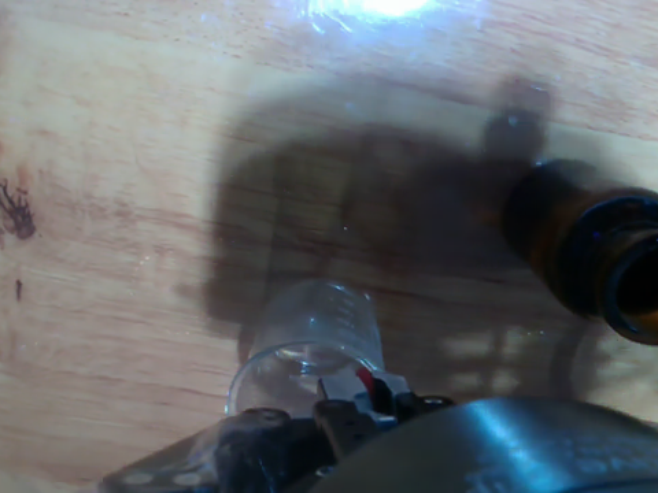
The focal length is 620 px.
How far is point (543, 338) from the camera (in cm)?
32.9
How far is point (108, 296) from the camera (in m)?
0.350
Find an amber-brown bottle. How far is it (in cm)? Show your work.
Location: (594, 228)
Edges: (574, 312), (635, 187)
Apparent span = √((635 - 574)² + (312 - 187)²) = 139 px
Actual span ≈ 5.2 cm
Depth = focal length × actual span / apparent span = 620 × 5.2 / 139 = 23.2 cm
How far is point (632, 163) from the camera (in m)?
0.297
